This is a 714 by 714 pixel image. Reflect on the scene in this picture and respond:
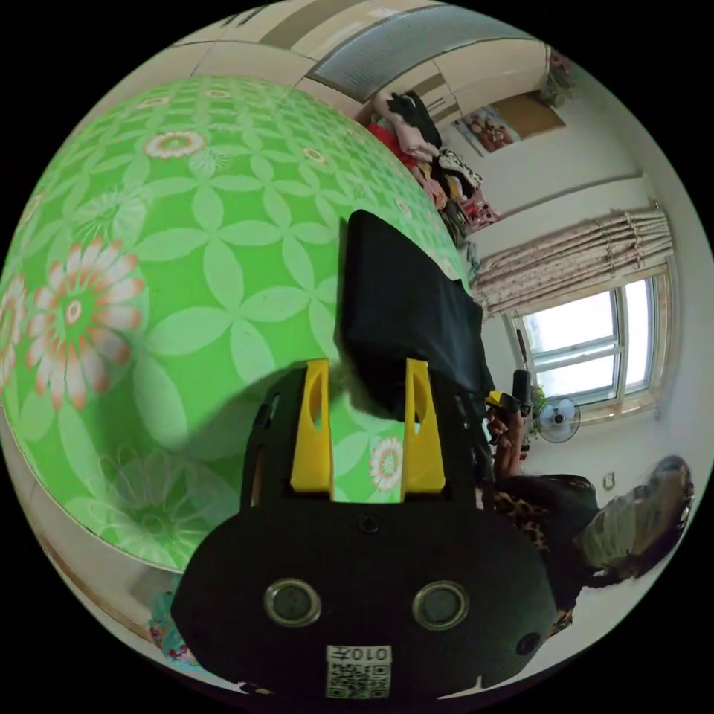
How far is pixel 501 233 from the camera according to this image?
1.315 meters

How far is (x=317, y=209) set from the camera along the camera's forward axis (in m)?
0.209

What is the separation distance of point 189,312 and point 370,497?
0.223 metres

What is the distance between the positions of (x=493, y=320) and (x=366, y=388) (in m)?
2.100

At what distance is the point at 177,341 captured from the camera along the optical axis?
0.102 metres

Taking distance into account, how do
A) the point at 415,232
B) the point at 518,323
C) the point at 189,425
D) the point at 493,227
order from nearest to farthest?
the point at 189,425, the point at 415,232, the point at 493,227, the point at 518,323

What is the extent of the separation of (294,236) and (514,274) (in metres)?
1.831

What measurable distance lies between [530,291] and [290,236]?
201.3cm

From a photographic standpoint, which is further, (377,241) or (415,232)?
(415,232)

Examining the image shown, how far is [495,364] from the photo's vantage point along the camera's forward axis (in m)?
2.034

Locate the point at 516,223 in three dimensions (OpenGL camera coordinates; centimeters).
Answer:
(131.0, 116.8, -119.2)

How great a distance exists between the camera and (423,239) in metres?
0.423

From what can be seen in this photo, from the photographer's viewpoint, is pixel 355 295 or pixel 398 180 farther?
pixel 398 180

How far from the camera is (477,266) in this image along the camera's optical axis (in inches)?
58.77

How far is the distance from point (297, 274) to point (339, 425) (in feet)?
0.462

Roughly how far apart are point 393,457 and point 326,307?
17.4 cm

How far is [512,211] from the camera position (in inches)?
46.74

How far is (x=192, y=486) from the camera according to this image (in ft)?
0.297

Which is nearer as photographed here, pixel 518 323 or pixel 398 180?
pixel 398 180

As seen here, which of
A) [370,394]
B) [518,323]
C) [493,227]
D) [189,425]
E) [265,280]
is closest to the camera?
[189,425]

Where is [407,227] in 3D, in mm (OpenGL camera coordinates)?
(102, 286, -376)

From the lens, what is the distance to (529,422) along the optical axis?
208.5 cm

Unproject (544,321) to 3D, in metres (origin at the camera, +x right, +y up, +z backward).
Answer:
(2.086, 0.480, -1.758)
